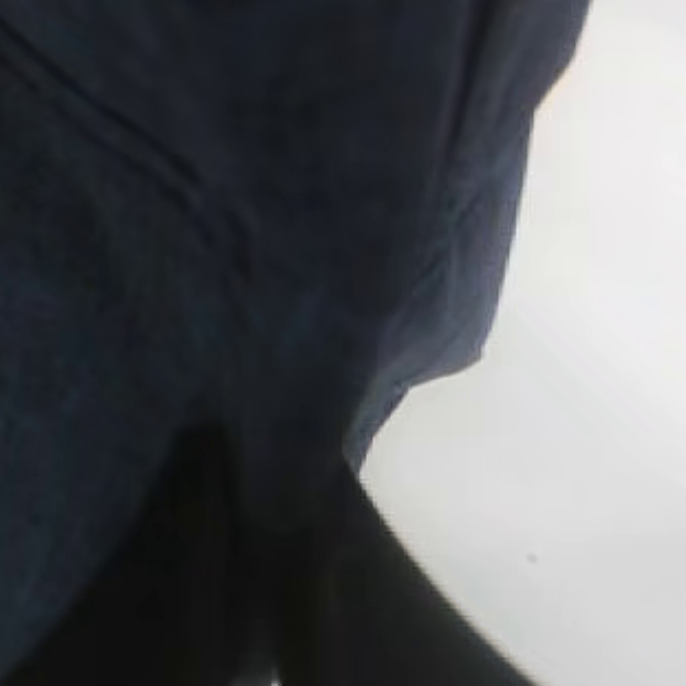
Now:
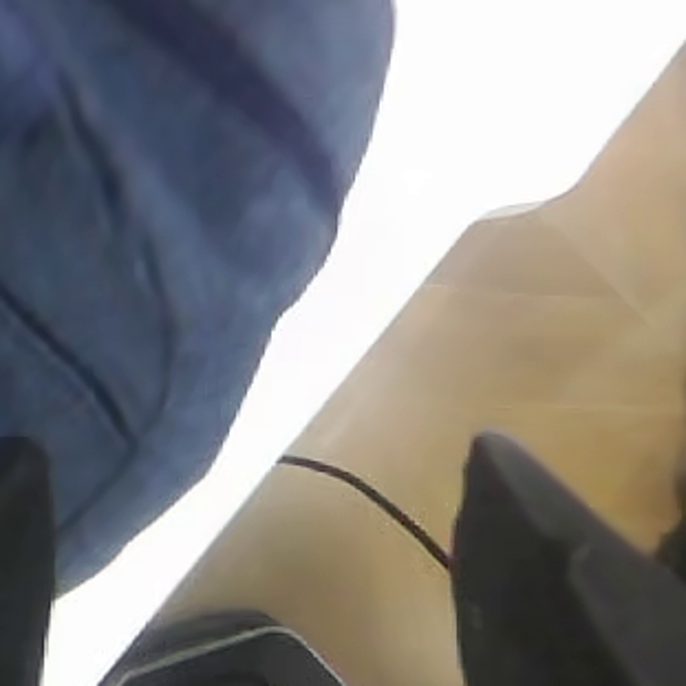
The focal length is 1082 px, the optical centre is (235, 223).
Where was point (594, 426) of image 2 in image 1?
out of view
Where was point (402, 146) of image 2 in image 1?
out of view
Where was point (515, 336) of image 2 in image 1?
out of view
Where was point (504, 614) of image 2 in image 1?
on the gripper
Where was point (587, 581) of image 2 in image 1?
on the gripper
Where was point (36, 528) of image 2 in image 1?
on the gripper
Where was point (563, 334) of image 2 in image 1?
out of view
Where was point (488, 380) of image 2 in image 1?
out of view
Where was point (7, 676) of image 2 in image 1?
on the gripper
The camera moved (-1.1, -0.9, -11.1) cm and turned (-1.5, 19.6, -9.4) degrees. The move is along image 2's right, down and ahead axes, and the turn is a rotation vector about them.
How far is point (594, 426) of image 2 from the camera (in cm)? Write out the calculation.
Match in image 1: out of view, so can't triangulate
Depth ≈ 132.9 cm
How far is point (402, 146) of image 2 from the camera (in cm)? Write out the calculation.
Match in image 1: out of view, so can't triangulate
Depth ≈ 43.9 cm
